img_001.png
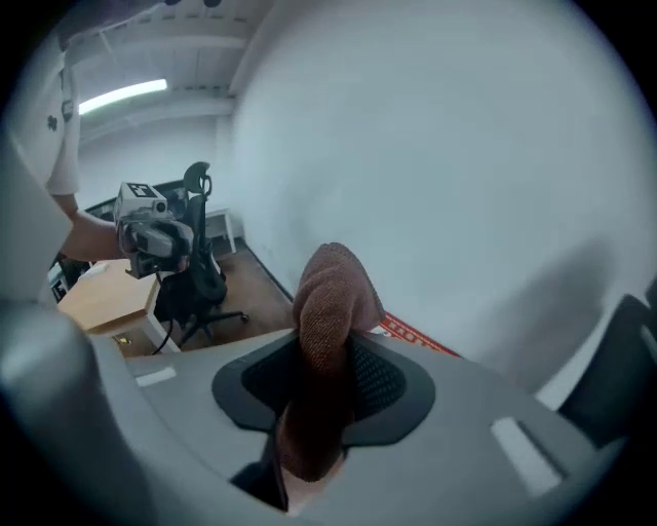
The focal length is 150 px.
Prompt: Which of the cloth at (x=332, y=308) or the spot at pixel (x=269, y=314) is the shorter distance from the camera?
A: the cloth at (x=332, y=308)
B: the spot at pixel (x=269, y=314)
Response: A

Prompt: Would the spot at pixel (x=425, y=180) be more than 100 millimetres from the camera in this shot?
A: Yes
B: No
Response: A

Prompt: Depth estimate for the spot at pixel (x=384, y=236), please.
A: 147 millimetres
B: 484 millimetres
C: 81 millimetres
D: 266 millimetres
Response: B

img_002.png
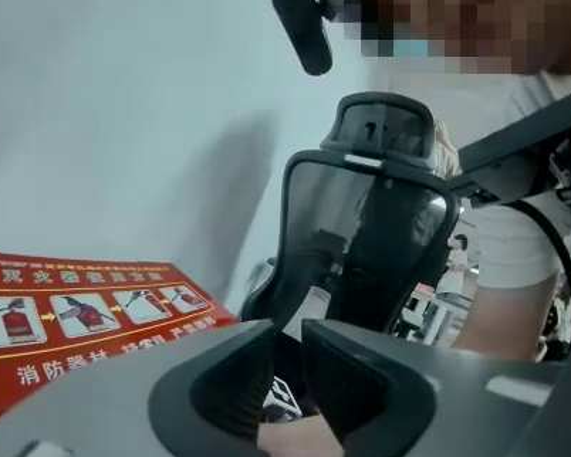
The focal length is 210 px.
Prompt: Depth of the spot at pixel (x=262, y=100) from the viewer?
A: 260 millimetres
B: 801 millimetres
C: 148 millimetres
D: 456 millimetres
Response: D

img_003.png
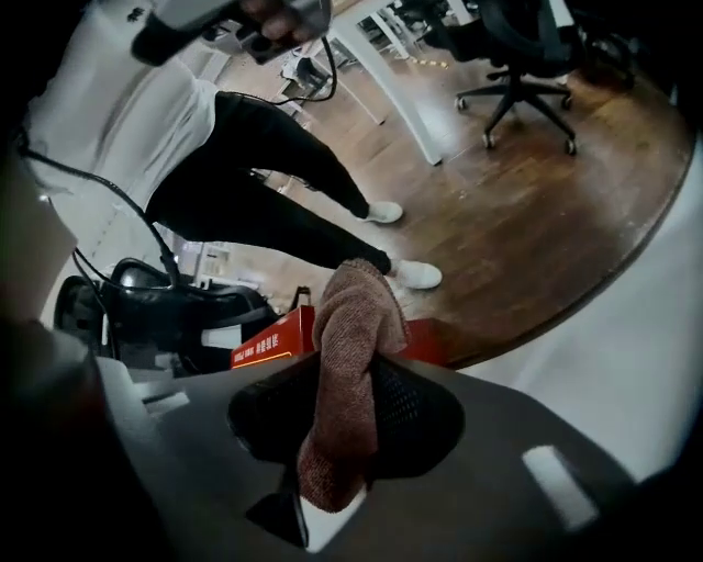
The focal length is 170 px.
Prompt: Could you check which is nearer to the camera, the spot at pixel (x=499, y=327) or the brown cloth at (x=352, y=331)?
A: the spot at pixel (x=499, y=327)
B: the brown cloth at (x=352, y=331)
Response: B

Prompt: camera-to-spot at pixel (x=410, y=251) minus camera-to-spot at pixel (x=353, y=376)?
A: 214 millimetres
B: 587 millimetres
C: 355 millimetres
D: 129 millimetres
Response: B

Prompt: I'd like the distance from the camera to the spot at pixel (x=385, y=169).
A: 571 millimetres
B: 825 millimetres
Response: B

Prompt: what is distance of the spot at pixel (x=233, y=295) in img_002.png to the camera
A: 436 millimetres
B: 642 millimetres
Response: B

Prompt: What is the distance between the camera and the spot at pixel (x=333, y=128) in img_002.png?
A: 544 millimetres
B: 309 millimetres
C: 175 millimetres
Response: A

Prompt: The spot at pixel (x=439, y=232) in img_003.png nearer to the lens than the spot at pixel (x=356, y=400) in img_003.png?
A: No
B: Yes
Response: A

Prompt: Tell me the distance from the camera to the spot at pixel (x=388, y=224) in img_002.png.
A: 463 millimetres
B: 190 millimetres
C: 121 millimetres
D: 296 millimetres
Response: A

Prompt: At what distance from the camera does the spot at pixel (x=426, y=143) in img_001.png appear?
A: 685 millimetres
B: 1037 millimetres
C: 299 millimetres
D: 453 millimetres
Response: C

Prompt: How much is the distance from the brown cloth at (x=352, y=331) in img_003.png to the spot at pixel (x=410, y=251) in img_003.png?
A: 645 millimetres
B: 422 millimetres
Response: A

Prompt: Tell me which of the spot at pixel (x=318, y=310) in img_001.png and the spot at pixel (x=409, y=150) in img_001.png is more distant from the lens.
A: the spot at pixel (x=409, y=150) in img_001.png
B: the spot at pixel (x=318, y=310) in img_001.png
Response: A

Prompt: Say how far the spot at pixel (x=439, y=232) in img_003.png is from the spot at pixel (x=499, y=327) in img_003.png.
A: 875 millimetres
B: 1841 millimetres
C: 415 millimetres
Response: C

